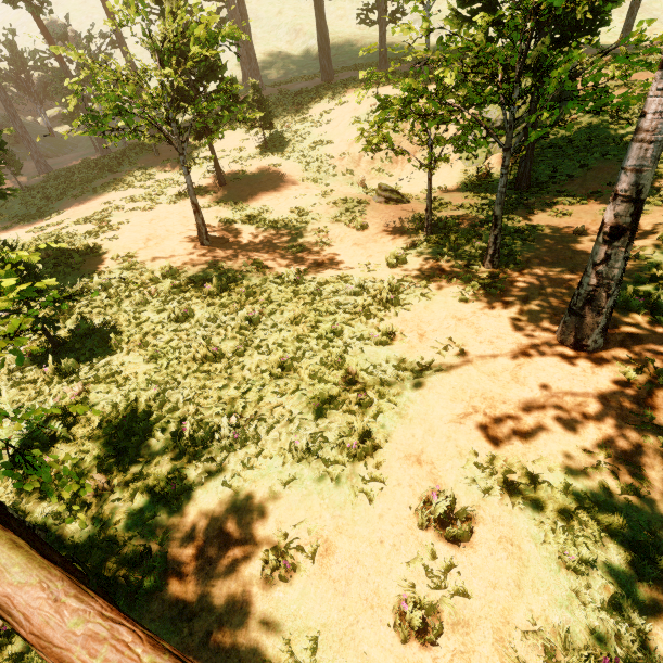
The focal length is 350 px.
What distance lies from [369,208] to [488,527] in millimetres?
13323

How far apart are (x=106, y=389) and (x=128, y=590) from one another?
13.7ft

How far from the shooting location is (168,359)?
798 cm

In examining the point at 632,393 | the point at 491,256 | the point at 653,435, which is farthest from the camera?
the point at 491,256

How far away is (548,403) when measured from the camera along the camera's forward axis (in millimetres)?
6274

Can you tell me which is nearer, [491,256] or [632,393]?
[632,393]

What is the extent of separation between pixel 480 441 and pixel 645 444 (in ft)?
8.35

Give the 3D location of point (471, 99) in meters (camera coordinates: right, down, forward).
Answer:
(3.67, -6.11, 9.17)

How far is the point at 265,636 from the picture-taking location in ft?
13.1

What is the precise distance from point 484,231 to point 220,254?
9.68 meters

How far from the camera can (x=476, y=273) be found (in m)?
10.2

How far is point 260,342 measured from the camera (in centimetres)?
858

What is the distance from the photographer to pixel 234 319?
369 inches

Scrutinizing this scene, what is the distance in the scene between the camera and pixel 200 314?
973cm

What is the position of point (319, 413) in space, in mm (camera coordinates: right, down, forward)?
(-225, 1492, 6297)

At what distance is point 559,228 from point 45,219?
83.9 feet

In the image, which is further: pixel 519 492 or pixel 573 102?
pixel 573 102

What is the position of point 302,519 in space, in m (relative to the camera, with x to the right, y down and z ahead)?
(-0.42, 2.67, 4.94)

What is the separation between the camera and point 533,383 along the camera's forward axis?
21.7ft

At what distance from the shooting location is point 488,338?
784 cm

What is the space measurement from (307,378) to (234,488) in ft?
8.32

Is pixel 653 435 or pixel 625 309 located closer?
pixel 653 435

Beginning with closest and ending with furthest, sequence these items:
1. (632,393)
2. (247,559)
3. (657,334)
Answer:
1. (247,559)
2. (632,393)
3. (657,334)
